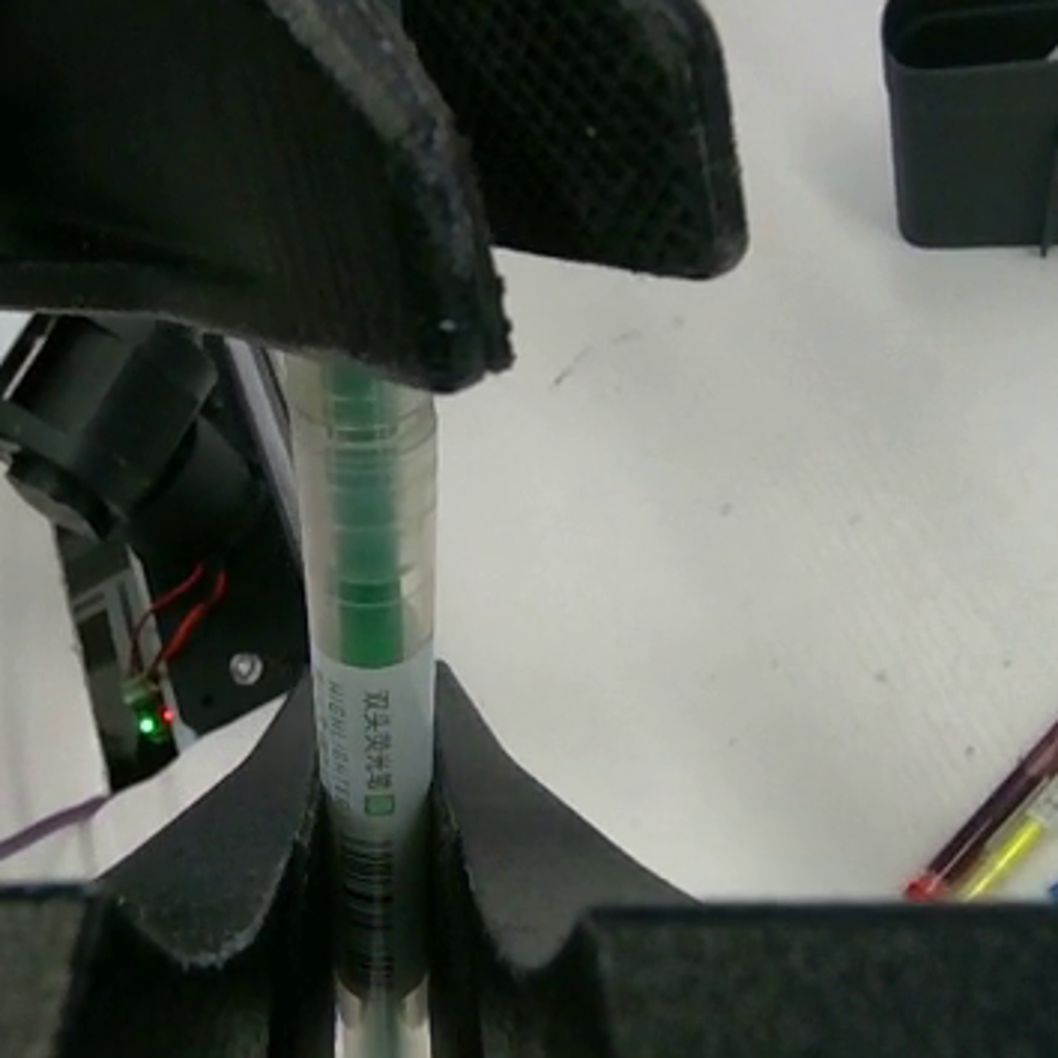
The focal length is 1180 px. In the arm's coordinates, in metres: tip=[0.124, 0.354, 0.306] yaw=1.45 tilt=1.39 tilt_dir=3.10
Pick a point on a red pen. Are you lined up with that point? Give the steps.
Red pen: pixel (1044, 763)
Where the gripper would land if lowered vertically: (383, 655)
Gap right in the image ~ 0.110 m
Gap up in the image ~ 0.055 m, after correcting for the viewing angle (in raw pixels, the point is below the landing spot)
Image right, in the arm's axes = (cos(yaw), sin(yaw)) = (cos(1.45), sin(1.45)) = (0.121, 0.993)
Image up, in the arm's axes = (-sin(yaw), cos(yaw)) = (-0.993, 0.121)
Move = gap right * image right + gap up * image up = 0.110 * (0.121, 0.993) + 0.055 * (-0.993, 0.121) = (-0.041, 0.116) m
Target = tip + move = (0.124, 0.354) + (-0.041, 0.116) = (0.083, 0.470) m
Length of the move = sqrt((-0.041)**2 + 0.116**2) = 0.123 m
Lined up (within 0.02 m)? 0.123 >= 0.02, so no
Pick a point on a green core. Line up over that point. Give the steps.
Green core: pixel (378, 557)
Where the gripper would land if lowered vertically: (383, 655)
Gap right in the image ~ 0.022 m
Gap up in the image ~ -0.016 m, after correcting for the viewing angle (in raw pixels, the point is above the landing spot)
Image right, in the arm's axes = (cos(yaw), sin(yaw)) = (cos(1.45), sin(1.45)) = (0.121, 0.993)
Image up, in the arm's axes = (-sin(yaw), cos(yaw)) = (-0.993, 0.121)
Move = gap right * image right + gap up * image up = 0.022 * (0.121, 0.993) + (-0.016) * (-0.993, 0.121) = (0.019, 0.020) m
Target = tip + move = (0.124, 0.354) + (0.019, 0.020) = (0.143, 0.374) m
Length of the move = sqrt(0.019**2 + 0.020**2) = 0.028 m
Lined up before the move (within 0.02 m)? 0.028 >= 0.02, so no
